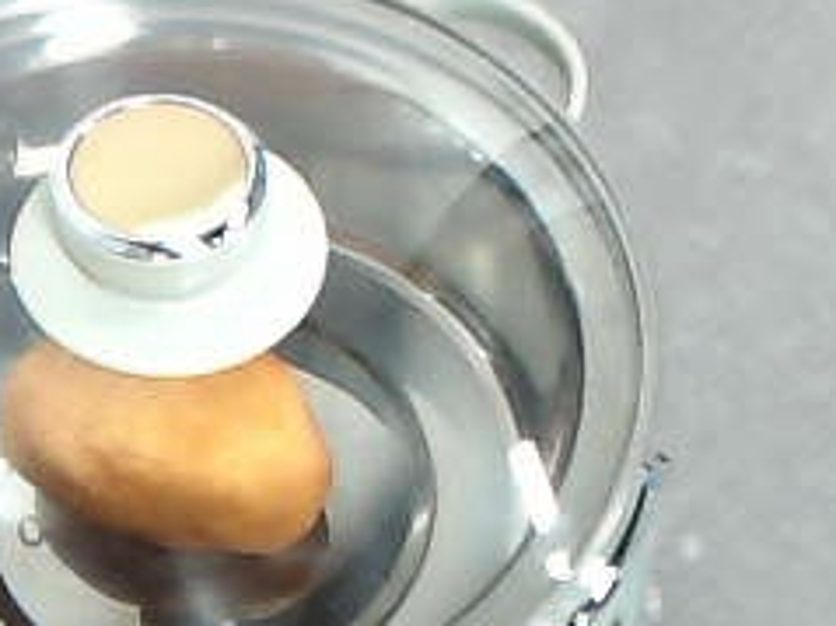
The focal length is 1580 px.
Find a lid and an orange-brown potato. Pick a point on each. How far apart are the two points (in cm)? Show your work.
Lid: at (155, 166), depth: about 34.5 cm
Orange-brown potato: at (208, 463), depth: about 41.9 cm
Offset across the image: about 6.6 cm
Depth offset = 41.9 - 34.5 = 7.4 cm
Straight-line distance = sqrt(offset across the image^2 + depth offset^2) = sqrt(6.6^2 + 7.4^2) = 9.9 cm
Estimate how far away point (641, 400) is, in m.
0.40
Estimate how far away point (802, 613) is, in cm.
52.0
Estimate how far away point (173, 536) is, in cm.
44.9
